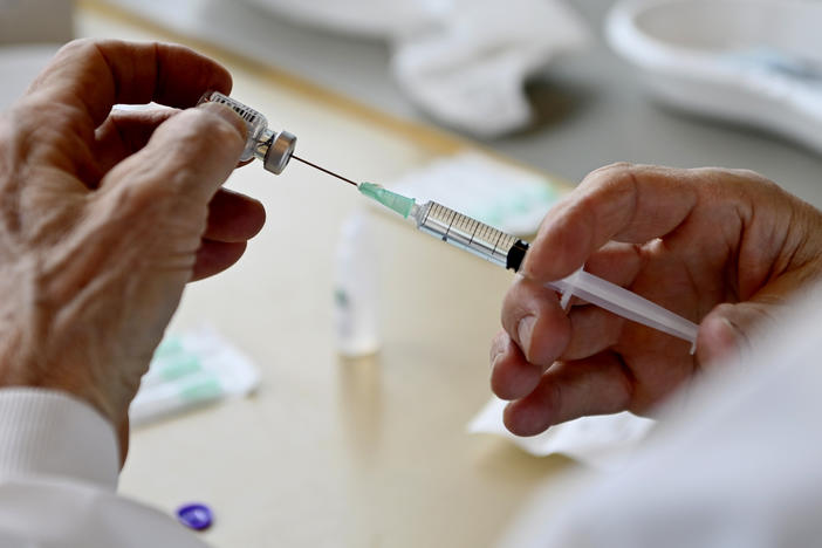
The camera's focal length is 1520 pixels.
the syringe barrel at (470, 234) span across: 11 millimetres
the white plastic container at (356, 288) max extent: 67 millimetres
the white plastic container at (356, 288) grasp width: 21 millimetres
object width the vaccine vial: 16 millimetres
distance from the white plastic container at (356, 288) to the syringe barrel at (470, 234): 195 millimetres
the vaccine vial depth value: 494 millimetres
